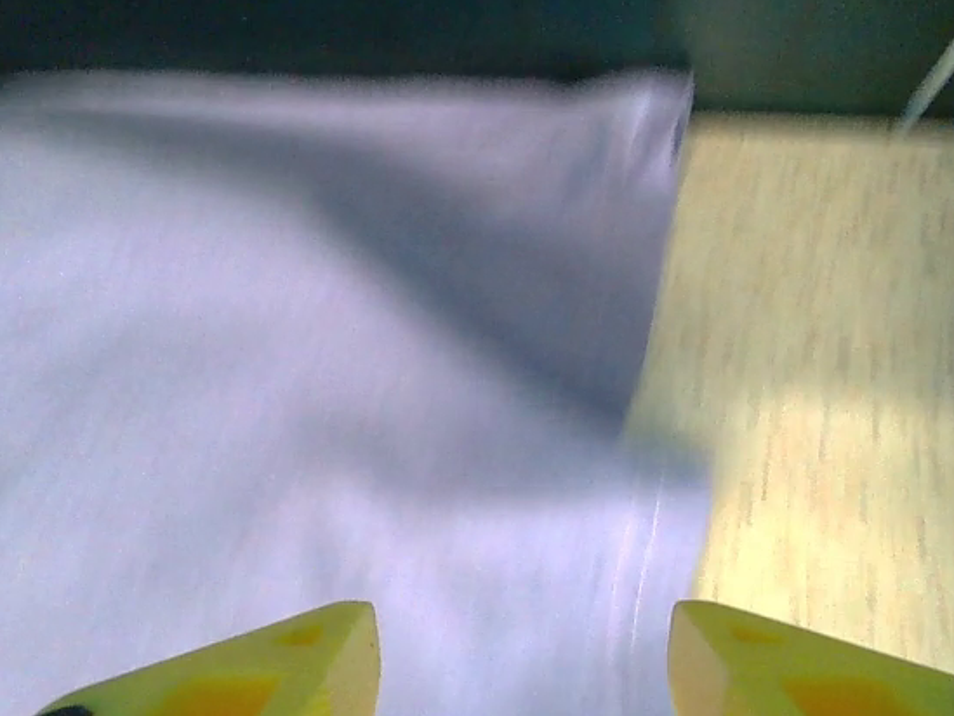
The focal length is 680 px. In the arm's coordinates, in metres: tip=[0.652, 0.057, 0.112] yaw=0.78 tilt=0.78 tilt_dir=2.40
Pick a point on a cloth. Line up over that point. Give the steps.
Cloth: pixel (299, 341)
Spot straight below the gripper: (540, 620)
Offset right in the image ≈ -0.070 m
Offset up in the image ≈ 0.080 m
Image right, in the arm's axes = (cos(yaw), sin(yaw)) = (cos(0.78), sin(0.78)) = (0.711, 0.703)
Image up, in the arm's axes = (-sin(yaw), cos(yaw)) = (-0.703, 0.711)
Move = offset right · image right + offset up · image up = -0.070 · (0.711, 0.703) + 0.080 · (-0.703, 0.711) = (-0.106, 0.008) m
New position = tip + move = (0.652, 0.057) + (-0.106, 0.008) = (0.546, 0.065) m
Length of the move = √((-0.106)² + 0.008²) = 0.106 m
Lined up before the move (within 0.02 m)? 0.106 ≥ 0.02, so no
